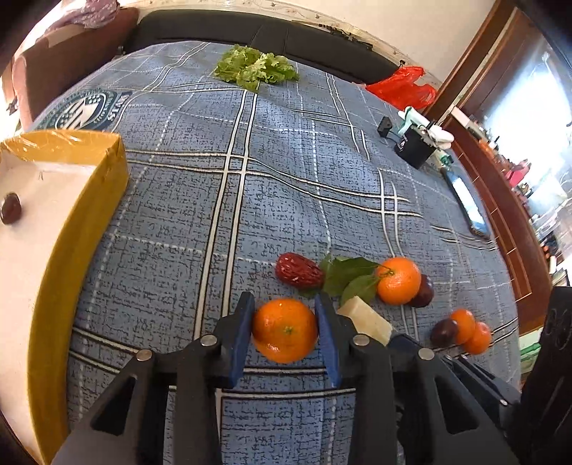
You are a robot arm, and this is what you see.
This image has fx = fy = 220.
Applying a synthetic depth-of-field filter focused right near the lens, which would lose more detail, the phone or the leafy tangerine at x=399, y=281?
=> The phone
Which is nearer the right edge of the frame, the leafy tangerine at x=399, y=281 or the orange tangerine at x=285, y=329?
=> The leafy tangerine
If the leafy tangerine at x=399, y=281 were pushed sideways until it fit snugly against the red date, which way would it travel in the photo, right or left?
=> Left
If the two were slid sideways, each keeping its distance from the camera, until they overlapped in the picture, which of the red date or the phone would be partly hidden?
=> The phone
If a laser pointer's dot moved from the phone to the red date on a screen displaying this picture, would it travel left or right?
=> Left
